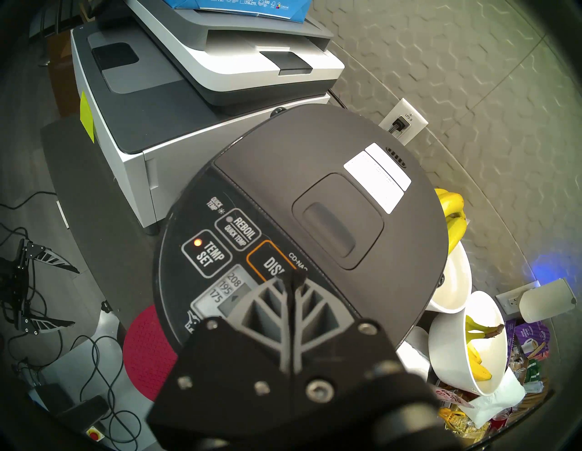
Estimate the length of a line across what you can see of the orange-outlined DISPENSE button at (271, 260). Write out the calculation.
Physical size ≈ 1.8 cm
Endpoints: (257, 274), (281, 252)
Apparent size = √((281 − 257)² + (274 − 252)²) = 33 px
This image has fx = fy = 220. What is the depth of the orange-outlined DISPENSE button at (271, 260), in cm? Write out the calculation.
Distance = focal length × physical size ÷ apparent size = 220 × 1.8 ÷ 33 = 12.0 cm
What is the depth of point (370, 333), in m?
0.07
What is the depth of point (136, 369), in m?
0.30
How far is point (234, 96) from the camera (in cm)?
25.7
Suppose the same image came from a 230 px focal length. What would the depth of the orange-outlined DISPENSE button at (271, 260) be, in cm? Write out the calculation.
Distance = focal length × physical size ÷ apparent size = 230 × 1.8 ÷ 33 = 12.5 cm
